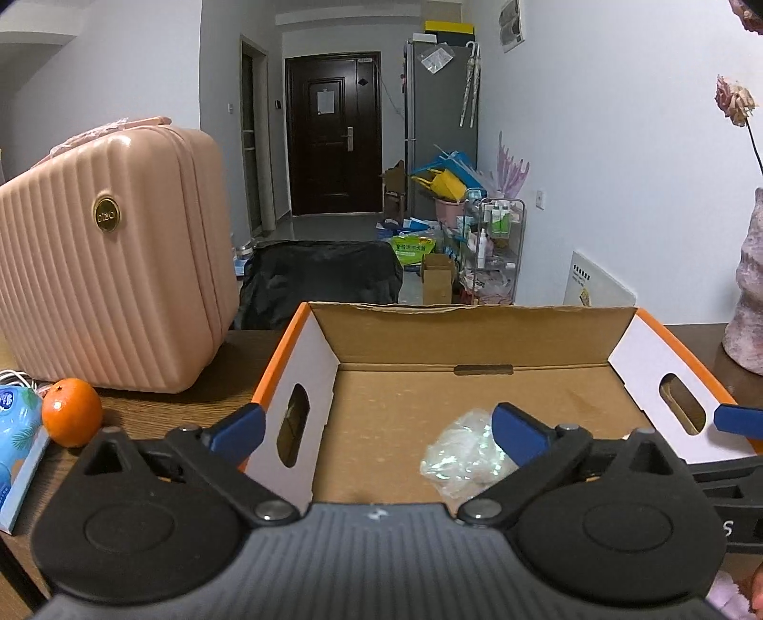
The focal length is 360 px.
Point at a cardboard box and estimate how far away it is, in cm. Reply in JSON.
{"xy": [438, 267], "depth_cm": 202.2}
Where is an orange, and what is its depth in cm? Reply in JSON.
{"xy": [77, 405], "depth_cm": 21.1}
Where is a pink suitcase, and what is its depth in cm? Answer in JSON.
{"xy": [118, 278], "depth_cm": 21.9}
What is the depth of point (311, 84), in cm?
367.5
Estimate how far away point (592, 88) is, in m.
0.90
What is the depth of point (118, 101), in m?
1.76
